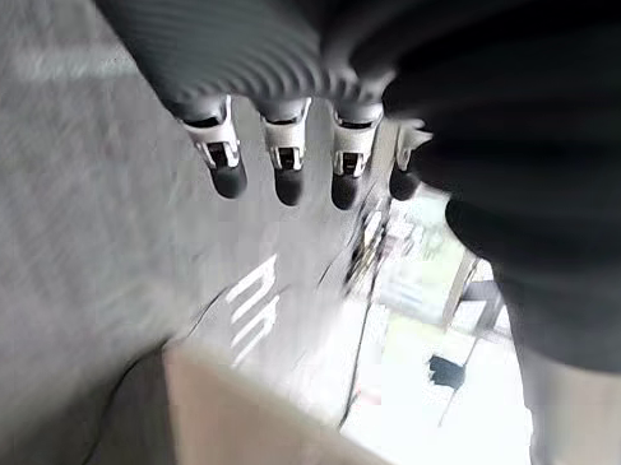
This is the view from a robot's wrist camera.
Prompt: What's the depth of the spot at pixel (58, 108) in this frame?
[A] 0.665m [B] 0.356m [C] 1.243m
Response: A

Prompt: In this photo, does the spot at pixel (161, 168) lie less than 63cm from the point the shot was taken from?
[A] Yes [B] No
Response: B

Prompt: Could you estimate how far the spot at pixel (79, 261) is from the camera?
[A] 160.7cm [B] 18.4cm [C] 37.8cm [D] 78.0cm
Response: D

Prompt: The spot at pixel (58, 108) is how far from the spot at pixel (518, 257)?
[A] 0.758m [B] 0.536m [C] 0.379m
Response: A

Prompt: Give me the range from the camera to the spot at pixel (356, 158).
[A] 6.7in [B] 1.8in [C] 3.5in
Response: A

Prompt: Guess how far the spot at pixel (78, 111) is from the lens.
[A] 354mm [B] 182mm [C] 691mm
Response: C

